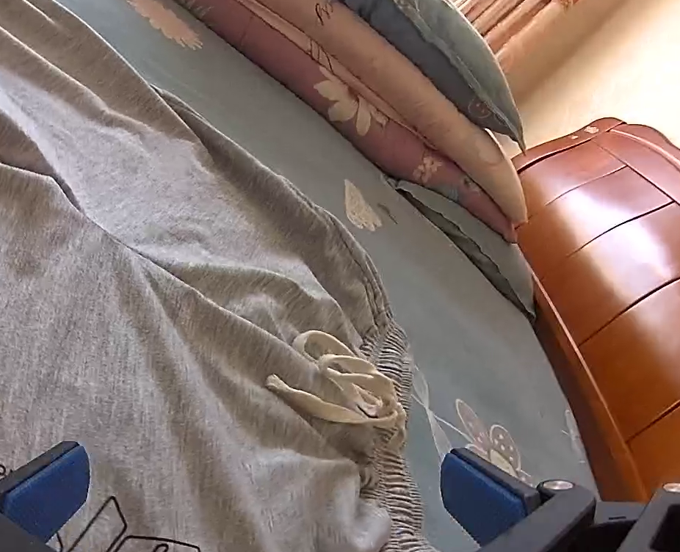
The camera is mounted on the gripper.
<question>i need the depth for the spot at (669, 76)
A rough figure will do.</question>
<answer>1.58m</answer>
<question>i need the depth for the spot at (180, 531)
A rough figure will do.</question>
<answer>0.19m</answer>
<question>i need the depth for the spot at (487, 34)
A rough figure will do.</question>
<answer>2.21m</answer>
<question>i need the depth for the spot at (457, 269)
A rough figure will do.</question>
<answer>0.92m</answer>
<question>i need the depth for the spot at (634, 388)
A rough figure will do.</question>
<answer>0.82m</answer>
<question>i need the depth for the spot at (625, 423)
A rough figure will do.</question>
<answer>0.79m</answer>
